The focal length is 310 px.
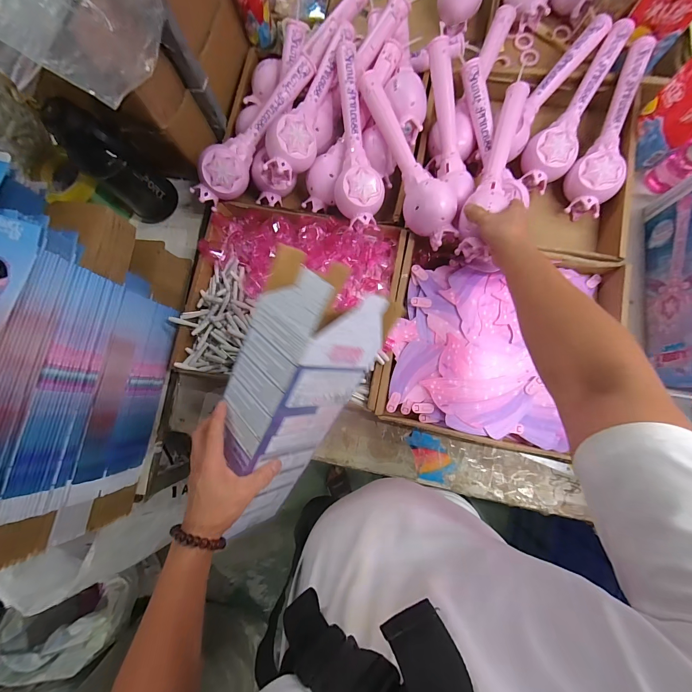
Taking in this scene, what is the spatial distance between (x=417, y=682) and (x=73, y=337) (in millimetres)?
528

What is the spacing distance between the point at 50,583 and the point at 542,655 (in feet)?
3.286

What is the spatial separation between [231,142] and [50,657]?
167.6cm

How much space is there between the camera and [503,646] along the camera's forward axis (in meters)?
0.174

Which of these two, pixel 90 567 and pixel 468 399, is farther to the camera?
pixel 90 567

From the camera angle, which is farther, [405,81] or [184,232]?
[184,232]

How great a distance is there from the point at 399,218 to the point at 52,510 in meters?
0.709

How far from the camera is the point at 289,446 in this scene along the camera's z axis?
1.281ft

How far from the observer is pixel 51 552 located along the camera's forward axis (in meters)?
0.707

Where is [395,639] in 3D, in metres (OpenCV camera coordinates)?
(0.025, 0.149, 0.159)

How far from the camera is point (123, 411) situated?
1.753ft

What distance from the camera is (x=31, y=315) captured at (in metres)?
0.374

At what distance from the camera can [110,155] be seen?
20.28 inches

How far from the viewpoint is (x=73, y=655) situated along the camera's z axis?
3.489ft

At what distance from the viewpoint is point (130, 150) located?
575 millimetres

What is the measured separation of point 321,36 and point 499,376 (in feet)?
2.355

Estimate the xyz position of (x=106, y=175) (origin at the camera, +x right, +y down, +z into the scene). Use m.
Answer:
(-0.411, -0.294, 0.537)

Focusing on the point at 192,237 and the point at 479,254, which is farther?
the point at 192,237

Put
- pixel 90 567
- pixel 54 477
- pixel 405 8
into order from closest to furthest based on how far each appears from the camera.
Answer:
pixel 54 477 < pixel 405 8 < pixel 90 567

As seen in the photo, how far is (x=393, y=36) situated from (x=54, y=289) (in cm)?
70.8

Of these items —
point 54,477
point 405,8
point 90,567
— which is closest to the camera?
point 54,477

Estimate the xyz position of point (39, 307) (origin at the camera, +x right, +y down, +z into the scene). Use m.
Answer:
(-0.377, -0.047, 0.384)

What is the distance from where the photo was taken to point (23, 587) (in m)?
0.656
